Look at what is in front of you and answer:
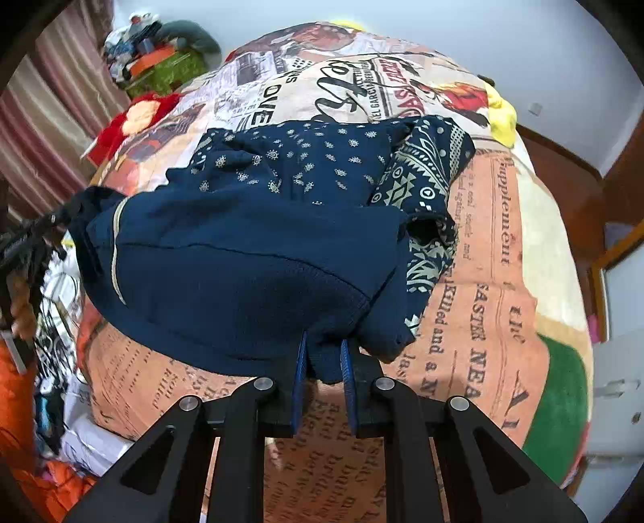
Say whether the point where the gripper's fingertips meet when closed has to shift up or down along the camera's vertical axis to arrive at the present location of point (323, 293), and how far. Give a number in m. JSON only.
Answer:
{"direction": "up", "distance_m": 0.027}

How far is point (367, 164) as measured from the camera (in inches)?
8.57

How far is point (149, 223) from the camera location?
0.463ft

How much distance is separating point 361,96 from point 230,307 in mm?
364

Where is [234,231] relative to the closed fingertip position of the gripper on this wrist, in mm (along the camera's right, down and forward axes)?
(-51, -59, 1)

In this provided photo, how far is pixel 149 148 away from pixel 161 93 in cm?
130.8

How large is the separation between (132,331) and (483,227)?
31.7cm

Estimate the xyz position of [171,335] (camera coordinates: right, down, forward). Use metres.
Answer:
(-0.101, 0.042, 0.137)

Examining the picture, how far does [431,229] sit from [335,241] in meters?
0.101

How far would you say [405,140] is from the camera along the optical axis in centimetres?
23.5

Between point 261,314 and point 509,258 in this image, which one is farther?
point 509,258

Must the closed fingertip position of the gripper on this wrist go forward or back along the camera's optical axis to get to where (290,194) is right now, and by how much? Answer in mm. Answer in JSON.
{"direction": "forward", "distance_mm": 64}

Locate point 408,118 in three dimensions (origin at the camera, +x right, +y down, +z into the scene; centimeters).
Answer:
(10.5, -19.2, 25.1)

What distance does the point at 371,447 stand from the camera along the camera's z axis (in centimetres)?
9.3

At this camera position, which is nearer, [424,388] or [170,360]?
[424,388]

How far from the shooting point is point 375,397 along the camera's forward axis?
0.070m

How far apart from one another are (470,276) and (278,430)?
0.576ft

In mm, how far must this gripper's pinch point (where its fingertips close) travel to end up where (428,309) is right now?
62

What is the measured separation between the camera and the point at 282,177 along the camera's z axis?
20.3 centimetres

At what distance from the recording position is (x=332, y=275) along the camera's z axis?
0.109 metres

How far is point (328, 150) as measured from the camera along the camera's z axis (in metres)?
0.225

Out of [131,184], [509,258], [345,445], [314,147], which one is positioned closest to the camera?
[345,445]

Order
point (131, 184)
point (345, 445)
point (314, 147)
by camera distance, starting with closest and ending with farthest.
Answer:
point (345, 445) → point (314, 147) → point (131, 184)

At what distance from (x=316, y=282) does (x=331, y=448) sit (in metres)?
0.080

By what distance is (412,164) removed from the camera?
18.4cm

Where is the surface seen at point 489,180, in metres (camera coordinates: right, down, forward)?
(0.182, -0.101, 0.216)

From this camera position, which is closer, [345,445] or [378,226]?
[345,445]
